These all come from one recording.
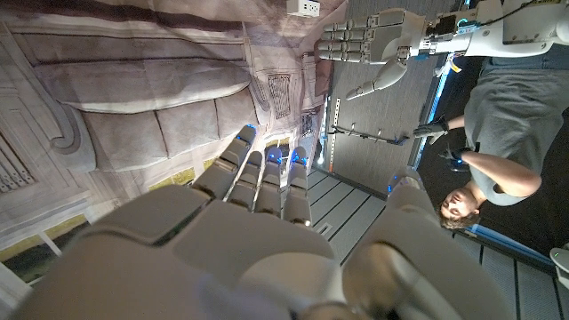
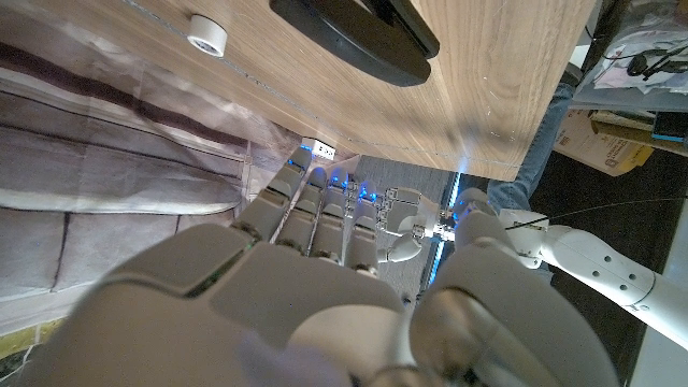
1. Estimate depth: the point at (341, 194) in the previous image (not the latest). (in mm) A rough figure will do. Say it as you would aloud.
Two thousand four hundred twenty-two millimetres
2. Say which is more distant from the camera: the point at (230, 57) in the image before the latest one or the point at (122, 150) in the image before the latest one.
The point at (230, 57) in the image before the latest one
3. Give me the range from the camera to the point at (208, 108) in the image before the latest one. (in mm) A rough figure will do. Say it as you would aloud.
Six hundred eighty-eight millimetres
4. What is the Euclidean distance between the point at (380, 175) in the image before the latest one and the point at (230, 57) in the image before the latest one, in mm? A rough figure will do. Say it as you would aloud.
Two thousand one hundred ten millimetres
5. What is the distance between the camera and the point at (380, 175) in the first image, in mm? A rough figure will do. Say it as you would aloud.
Two thousand three hundred thirty-two millimetres
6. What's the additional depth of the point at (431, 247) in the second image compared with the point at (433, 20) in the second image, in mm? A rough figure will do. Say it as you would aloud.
One thousand eight hundred one millimetres
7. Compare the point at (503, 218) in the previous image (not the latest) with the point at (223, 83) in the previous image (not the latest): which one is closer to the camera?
The point at (223, 83) in the previous image (not the latest)
